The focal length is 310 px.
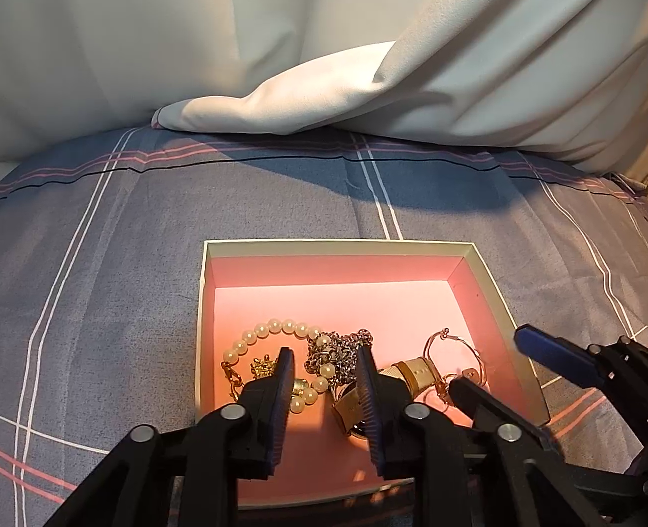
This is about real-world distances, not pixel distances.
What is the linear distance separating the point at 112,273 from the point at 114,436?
0.136 metres

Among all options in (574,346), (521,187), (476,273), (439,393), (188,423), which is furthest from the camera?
(521,187)

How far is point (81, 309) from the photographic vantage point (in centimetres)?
18.9

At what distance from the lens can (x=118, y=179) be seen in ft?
0.929

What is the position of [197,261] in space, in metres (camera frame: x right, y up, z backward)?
(-0.100, 0.002, -0.230)

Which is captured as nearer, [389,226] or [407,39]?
[407,39]

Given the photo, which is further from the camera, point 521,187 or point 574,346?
point 521,187

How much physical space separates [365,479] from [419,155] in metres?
0.352

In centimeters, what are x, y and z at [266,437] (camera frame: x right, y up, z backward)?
(-1.5, -4.4, -6.7)

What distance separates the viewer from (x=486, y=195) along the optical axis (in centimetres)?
33.6

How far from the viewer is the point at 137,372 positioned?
6.56 inches

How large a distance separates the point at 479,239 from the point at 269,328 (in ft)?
0.751

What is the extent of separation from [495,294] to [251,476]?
0.202 metres

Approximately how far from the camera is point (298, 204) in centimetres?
28.3

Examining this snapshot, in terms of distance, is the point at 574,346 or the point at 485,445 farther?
the point at 574,346

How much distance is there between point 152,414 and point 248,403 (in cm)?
11.9

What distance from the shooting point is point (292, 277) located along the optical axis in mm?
221

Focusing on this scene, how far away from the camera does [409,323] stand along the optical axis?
0.225 meters

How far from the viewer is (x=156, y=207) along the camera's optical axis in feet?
0.869

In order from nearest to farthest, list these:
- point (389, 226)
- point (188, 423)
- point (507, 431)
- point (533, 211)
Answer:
point (507, 431) → point (188, 423) → point (389, 226) → point (533, 211)

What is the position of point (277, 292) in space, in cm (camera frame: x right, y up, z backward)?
(-3.4, -2.1, -22.3)

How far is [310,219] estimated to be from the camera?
10.80 inches

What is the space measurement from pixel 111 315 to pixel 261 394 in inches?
6.91
